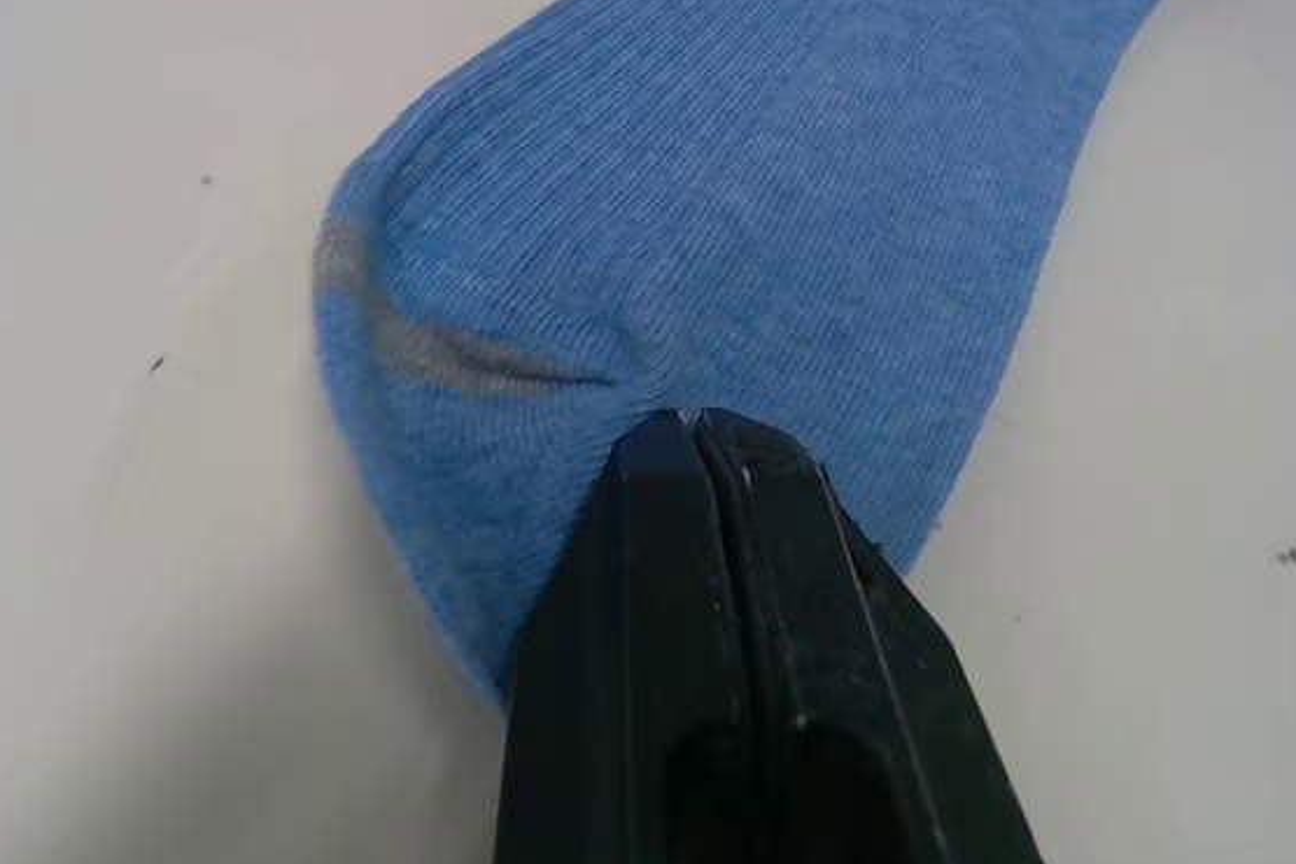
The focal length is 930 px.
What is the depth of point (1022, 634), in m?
0.095
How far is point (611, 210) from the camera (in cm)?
11.1
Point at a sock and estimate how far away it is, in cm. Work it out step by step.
Pixel: (758, 175)
Edge pixels: (450, 74), (1008, 349)
Apparent span = sqrt((1008 - 450)**2 + (349 - 74)**2) = 622 px
Real span ~ 7.7 cm
Distance from the camera = focal length * real span / apparent span = 930 * 7.7 / 622 = 11.5 cm
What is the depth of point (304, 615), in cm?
8.9
